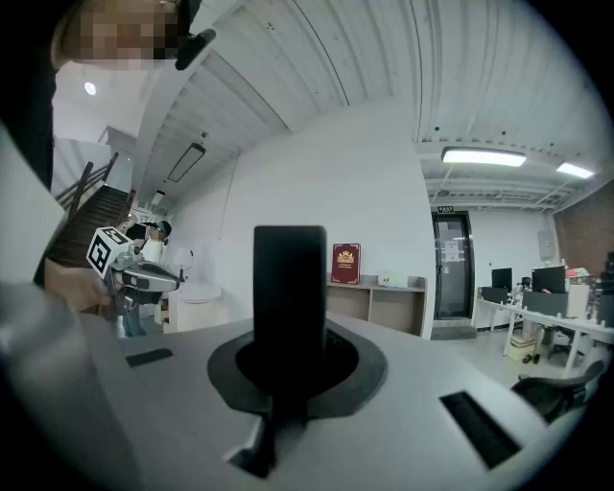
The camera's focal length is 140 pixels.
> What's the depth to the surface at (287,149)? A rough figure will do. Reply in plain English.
Its depth is about 1.3 metres.
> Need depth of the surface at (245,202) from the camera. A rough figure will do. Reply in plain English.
I'd estimate 1.5 metres.
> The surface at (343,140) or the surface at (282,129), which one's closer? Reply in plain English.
That would be the surface at (343,140).
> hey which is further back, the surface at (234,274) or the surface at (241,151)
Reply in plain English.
That would be the surface at (241,151).
